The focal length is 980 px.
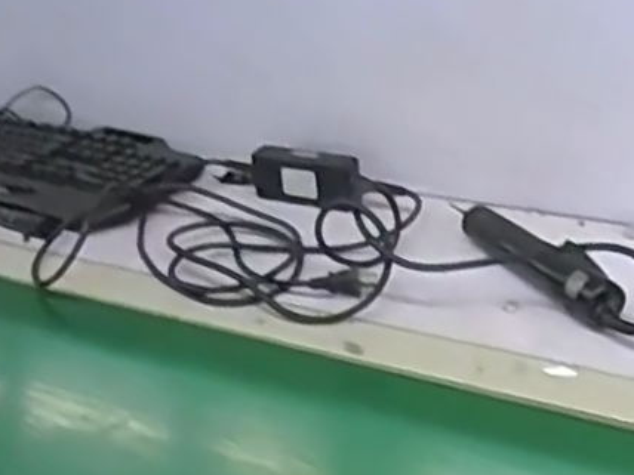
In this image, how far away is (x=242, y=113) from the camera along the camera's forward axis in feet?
6.498

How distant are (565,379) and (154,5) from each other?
1.224m

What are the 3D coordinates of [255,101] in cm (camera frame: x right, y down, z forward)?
(-12.1, -27.3, 198.3)

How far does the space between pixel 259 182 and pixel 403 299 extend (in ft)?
0.922

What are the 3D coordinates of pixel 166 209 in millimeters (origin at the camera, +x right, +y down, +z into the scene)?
(-152, -28, 1005)

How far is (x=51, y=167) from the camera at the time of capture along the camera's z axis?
104.8 cm

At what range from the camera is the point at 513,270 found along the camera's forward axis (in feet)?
2.631

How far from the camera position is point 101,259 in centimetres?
88.4

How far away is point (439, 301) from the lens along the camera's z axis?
31.47 inches

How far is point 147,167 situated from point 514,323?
1.504 feet

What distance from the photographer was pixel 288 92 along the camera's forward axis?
2020mm

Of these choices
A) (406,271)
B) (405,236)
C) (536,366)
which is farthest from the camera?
(405,236)

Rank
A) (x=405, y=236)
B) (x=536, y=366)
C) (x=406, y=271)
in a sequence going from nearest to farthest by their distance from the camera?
(x=536, y=366), (x=406, y=271), (x=405, y=236)

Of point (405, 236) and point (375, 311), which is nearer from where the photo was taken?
point (375, 311)

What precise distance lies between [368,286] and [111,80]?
1.040 meters

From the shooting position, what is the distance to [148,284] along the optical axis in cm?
87.5

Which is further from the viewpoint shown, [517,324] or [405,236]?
[405,236]

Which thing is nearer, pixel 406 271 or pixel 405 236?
pixel 406 271

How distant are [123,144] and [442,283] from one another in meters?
0.441

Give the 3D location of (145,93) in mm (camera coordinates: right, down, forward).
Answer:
(-307, -258, 1794)

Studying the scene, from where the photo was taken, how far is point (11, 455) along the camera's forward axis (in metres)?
1.633

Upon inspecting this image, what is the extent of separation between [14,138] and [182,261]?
321mm

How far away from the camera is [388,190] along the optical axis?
2.986ft
